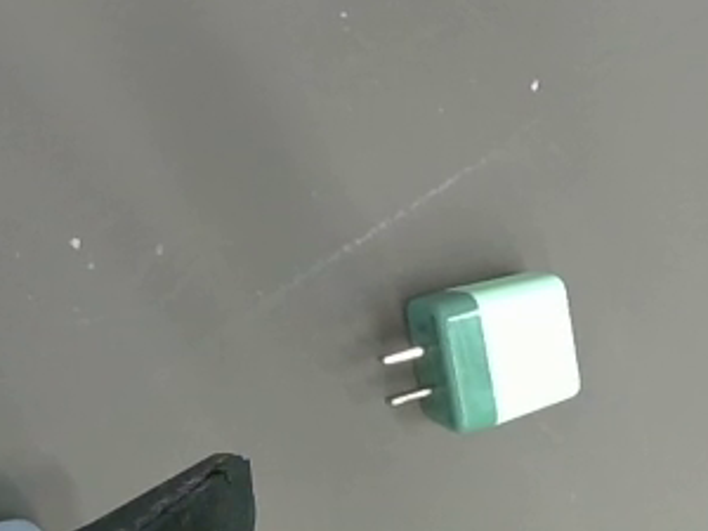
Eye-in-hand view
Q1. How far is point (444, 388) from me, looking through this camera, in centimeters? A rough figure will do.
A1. 27 centimeters.

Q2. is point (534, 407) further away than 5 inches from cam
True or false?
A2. True.

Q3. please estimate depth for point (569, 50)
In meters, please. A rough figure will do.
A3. 0.31 meters.

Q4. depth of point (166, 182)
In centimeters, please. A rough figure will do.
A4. 27 centimeters.

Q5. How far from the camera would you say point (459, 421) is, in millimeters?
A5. 270 millimeters.

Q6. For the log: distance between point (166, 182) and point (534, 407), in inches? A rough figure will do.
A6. 5 inches.

